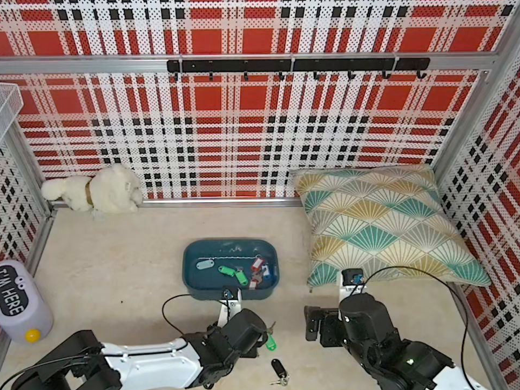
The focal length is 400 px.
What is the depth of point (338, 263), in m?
0.944
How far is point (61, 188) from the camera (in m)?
1.161
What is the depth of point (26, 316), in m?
0.881
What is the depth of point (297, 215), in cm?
122.8
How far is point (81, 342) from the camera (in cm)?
49.0
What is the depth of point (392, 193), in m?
1.022
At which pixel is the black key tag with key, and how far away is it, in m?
(278, 368), 0.902 m
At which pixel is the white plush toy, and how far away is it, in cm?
(113, 190), 112.9 cm
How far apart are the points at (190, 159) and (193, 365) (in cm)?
72.1
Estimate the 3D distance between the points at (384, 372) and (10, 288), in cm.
80.5
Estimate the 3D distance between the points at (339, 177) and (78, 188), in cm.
74.9
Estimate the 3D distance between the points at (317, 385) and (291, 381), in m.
0.057
